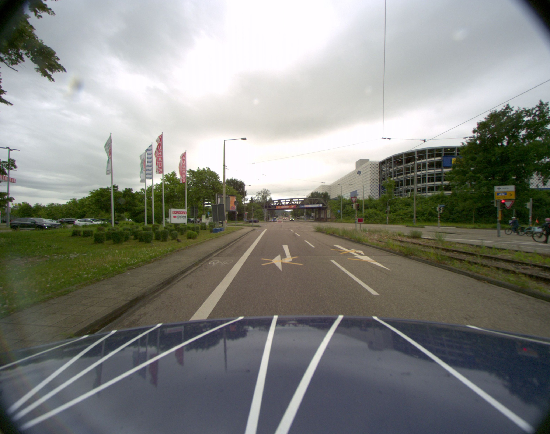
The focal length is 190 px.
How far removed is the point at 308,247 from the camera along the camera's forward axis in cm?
1043

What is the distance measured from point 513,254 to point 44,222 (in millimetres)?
40700

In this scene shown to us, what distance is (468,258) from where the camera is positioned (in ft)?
26.5

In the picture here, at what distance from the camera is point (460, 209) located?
37.2 m

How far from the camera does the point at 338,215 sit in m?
56.8

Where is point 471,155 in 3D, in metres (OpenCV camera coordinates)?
(37.57, -12.18, 37.12)

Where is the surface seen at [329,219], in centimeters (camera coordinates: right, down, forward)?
(1743, -6, 6301)

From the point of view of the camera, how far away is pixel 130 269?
5507 mm

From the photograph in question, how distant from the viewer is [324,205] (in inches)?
2655

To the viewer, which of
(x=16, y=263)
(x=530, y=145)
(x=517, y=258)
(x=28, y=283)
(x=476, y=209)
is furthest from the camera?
(x=476, y=209)

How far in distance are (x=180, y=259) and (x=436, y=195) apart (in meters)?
59.5

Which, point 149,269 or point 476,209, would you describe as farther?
point 476,209

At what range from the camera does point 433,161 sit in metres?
76.4

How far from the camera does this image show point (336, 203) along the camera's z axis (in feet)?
202

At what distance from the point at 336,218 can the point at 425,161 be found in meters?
51.7

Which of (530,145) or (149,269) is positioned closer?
(149,269)

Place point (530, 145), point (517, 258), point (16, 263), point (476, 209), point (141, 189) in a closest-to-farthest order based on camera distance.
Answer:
point (16, 263), point (517, 258), point (530, 145), point (476, 209), point (141, 189)

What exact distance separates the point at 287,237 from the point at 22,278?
42.1 ft

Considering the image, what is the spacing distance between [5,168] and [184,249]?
1954cm

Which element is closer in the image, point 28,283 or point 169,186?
point 28,283

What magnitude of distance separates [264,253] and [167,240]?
7.56 metres

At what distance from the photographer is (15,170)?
1579cm

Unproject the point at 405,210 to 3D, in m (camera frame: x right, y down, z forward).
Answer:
(29.76, -1.96, 44.47)
